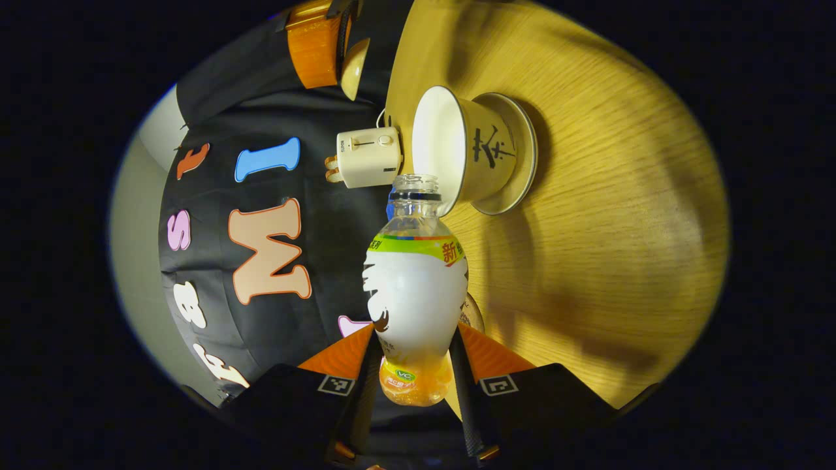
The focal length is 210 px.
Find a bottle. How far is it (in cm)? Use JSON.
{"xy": [416, 262], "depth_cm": 9.1}
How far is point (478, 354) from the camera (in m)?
0.091
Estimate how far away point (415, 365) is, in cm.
10.1
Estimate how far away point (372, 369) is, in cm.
8.6
